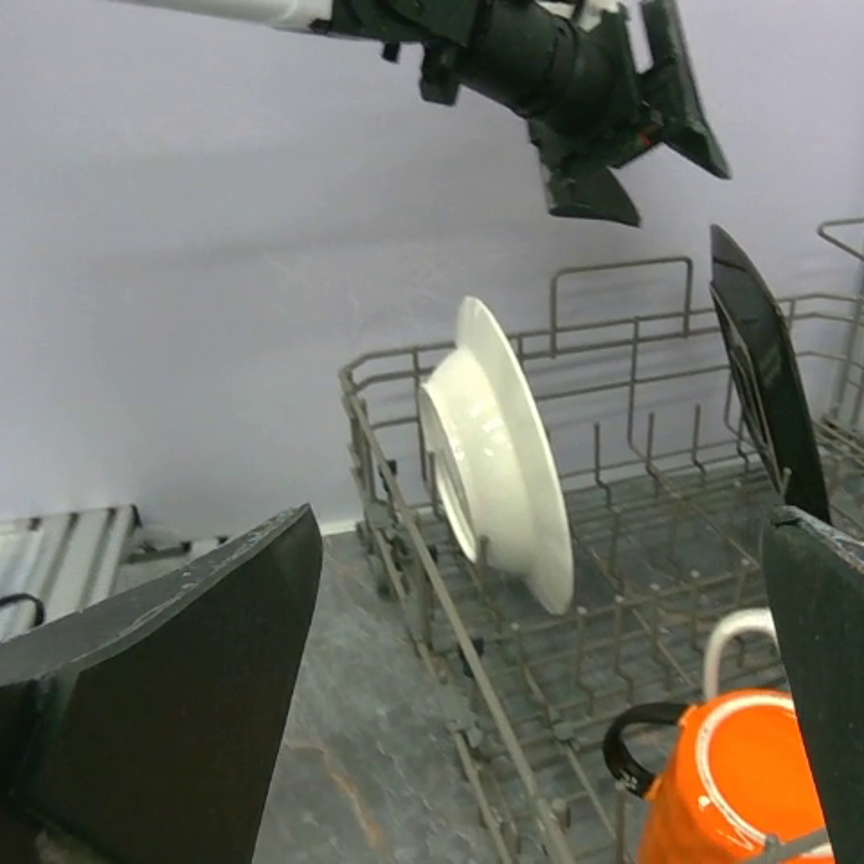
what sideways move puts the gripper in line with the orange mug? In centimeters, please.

7.2 cm to the right or so.

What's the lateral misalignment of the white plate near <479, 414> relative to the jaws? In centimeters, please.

Best guess: 3.6 cm to the left.

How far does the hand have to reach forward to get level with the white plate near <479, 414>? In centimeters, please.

The white plate near <479, 414> is 19.9 cm ahead.

